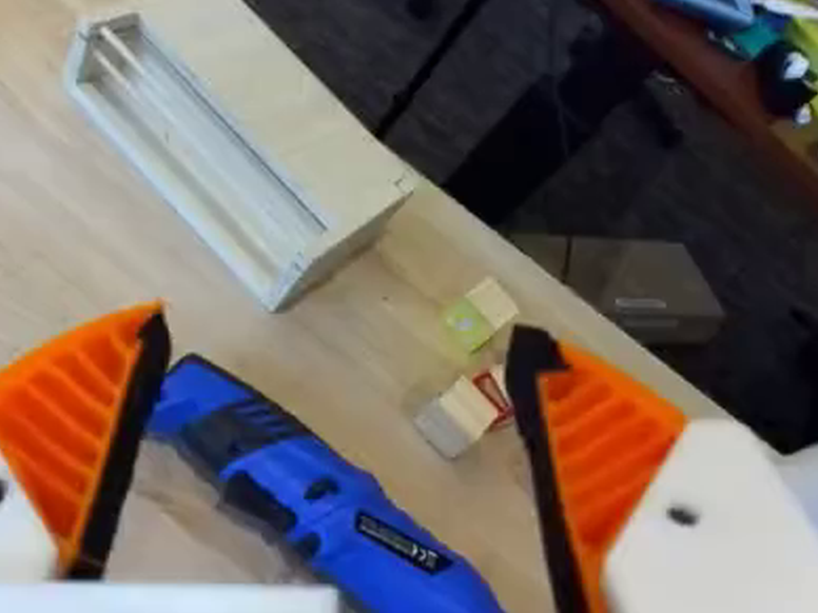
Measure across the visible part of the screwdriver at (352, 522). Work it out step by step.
Physical span ≈ 4.9 cm
Endpoints: (313, 573), (380, 487)
Span in the image = √((380 - 313)² + (573 - 487)²) = 109 px
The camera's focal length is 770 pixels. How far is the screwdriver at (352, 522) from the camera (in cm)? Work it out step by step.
Distance from the camera = focal length · physical span / span in the image = 770 · 4.9 / 109 = 34.6 cm
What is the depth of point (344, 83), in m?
2.084
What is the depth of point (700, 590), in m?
0.109
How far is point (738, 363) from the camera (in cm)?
224.9
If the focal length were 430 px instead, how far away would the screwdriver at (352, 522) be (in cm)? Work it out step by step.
Distance from the camera = focal length · physical span / span in the image = 430 · 4.9 / 109 = 19.3 cm
